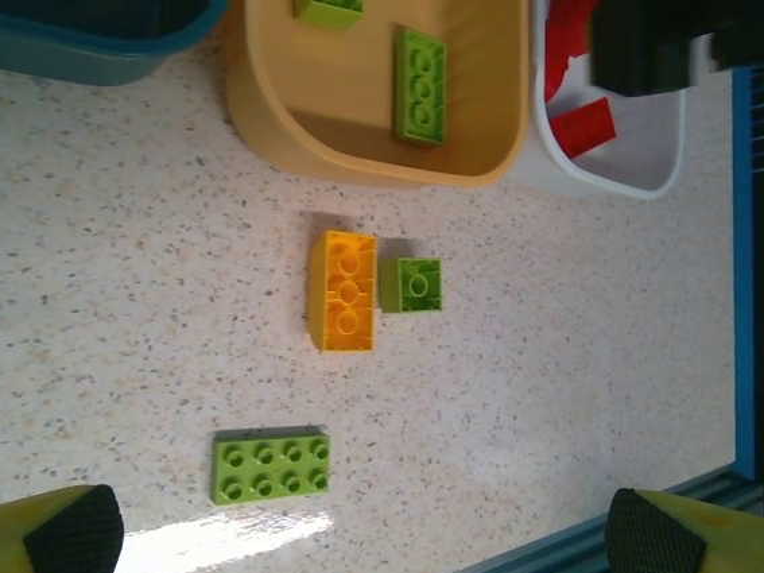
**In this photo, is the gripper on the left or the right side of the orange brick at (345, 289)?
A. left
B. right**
B.

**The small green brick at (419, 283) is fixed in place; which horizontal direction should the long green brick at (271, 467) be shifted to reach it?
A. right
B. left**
A.

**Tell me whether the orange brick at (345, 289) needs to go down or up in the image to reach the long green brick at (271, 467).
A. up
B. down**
B.

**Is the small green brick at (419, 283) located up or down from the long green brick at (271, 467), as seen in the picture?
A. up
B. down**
A.

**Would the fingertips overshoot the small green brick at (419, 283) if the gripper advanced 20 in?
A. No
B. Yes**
B.

